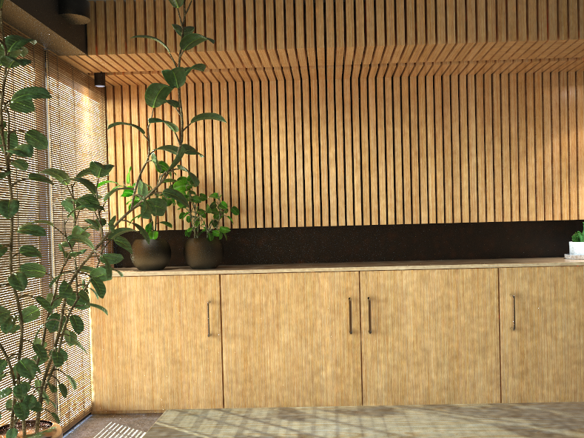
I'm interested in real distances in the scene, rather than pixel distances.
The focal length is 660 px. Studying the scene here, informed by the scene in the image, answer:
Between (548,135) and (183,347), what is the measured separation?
3.97 m

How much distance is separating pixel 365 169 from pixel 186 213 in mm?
1758

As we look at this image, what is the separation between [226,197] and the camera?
21.1 feet

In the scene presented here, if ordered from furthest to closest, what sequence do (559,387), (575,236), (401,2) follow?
(575,236) > (559,387) > (401,2)

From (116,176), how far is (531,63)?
13.3 ft

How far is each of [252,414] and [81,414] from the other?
3.68m

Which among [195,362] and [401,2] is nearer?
[401,2]

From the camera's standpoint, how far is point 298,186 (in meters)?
6.41

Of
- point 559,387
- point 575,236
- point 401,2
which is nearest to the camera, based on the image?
point 401,2

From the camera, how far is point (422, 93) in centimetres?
635

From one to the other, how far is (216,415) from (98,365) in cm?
374

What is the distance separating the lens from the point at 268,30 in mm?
5296

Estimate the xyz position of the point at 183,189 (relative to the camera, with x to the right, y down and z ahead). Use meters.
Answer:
(-1.01, -0.27, 6.15)

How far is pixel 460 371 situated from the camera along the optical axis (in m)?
5.70

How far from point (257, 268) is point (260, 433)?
3.67 metres

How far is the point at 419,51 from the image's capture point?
544 cm

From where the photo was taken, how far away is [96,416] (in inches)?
229

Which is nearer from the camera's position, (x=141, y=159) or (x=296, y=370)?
(x=296, y=370)

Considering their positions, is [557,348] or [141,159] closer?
[557,348]

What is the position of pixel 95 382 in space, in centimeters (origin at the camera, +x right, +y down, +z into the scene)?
(-176, 147, 588)

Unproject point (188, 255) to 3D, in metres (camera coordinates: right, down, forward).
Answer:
(-0.94, 0.34, 6.01)

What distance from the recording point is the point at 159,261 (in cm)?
605

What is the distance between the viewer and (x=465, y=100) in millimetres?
6329
